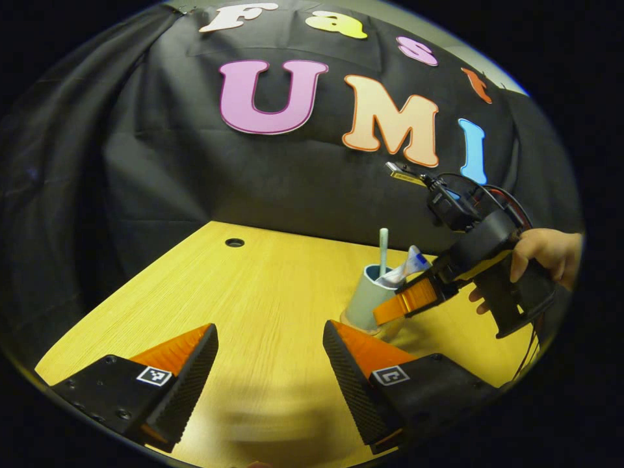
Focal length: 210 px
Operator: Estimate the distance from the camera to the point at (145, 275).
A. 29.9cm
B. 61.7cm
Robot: A.
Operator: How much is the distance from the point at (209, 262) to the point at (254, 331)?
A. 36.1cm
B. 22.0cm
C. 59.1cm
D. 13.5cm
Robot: B.
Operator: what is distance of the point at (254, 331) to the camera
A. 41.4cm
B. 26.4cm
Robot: B.
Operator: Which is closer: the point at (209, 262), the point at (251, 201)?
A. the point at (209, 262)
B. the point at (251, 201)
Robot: A.
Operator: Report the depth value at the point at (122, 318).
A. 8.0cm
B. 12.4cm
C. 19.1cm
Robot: C.
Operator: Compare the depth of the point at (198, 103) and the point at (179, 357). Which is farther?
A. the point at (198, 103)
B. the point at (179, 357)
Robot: A.
